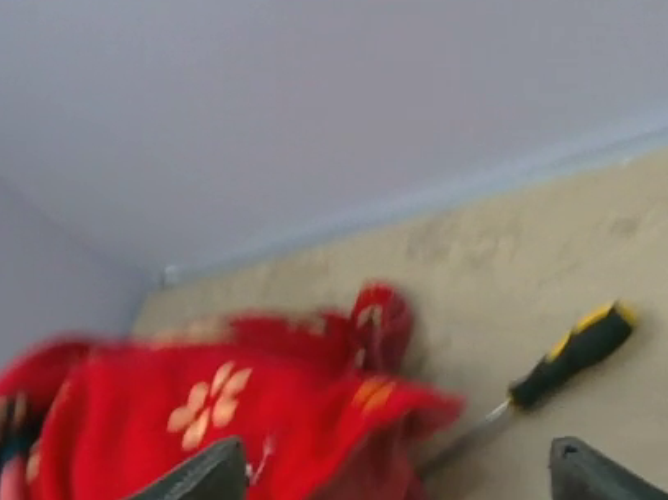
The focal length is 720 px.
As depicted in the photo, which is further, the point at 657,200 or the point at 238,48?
the point at 238,48

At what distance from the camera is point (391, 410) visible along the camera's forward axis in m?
0.35

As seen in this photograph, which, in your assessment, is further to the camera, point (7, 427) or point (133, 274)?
point (133, 274)

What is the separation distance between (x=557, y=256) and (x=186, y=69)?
38.2 centimetres

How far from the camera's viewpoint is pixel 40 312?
0.95 m

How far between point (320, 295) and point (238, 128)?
18.6 centimetres

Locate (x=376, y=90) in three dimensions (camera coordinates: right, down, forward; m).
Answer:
(0.039, -0.138, 0.636)

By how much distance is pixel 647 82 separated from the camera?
0.54m

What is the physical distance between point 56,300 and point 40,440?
597 mm

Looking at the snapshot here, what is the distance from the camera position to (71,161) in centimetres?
88.1

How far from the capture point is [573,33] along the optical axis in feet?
1.73

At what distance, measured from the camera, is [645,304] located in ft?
1.52

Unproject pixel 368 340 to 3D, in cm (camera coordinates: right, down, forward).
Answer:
(2.8, 7.1, 55.5)

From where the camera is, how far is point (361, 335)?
1.841 feet

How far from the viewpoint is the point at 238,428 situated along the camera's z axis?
37.4 cm

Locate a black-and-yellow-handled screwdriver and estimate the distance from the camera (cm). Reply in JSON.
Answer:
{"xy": [568, 354], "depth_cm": 46.5}

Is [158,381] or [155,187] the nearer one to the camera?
[158,381]

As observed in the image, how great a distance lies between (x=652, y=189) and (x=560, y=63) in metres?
0.12
